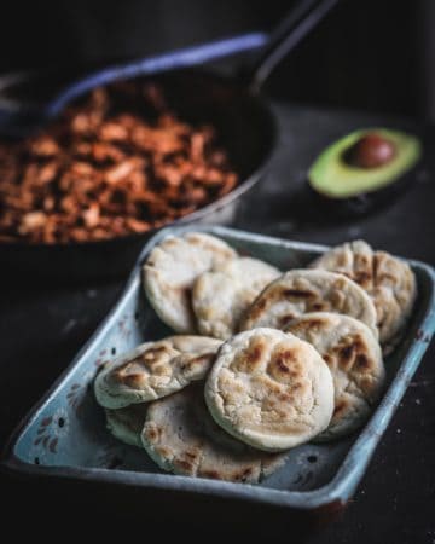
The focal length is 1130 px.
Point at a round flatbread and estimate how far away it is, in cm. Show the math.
Location: (201, 441)
Edges: (148, 415), (267, 475)
Span in pixels = sqrt((267 - 148)^2 + (475 - 415)^2) = 133 px
Real span ≈ 8.0 cm
Depth = focal length * real span / span in pixels = 1130 * 8.0 / 133 = 68.0 cm
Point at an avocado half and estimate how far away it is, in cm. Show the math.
Location: (363, 179)
Edges: (313, 189), (421, 151)
Span in pixels = sqrt((421 - 313)^2 + (189 - 151)^2) = 114 px
Real span ≈ 9.4 cm
Depth = focal length * real span / span in pixels = 1130 * 9.4 / 114 = 93.2 cm
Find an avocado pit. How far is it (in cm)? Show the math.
Location: (370, 151)
Edges: (344, 157), (394, 146)
Span in pixels = sqrt((394 - 344)^2 + (157 - 146)^2) = 51 px
Real span ≈ 4.2 cm
Depth = focal length * real span / span in pixels = 1130 * 4.2 / 51 = 93.1 cm
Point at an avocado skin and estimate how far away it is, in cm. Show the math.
Location: (373, 192)
Edges: (312, 200), (421, 152)
Span in pixels = sqrt((421 - 312)^2 + (200 - 152)^2) = 119 px
Real span ≈ 9.7 cm
Depth = focal length * real span / span in pixels = 1130 * 9.7 / 119 = 92.1 cm
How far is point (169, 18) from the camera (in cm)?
133.4
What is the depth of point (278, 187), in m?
1.00
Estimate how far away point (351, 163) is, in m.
0.95
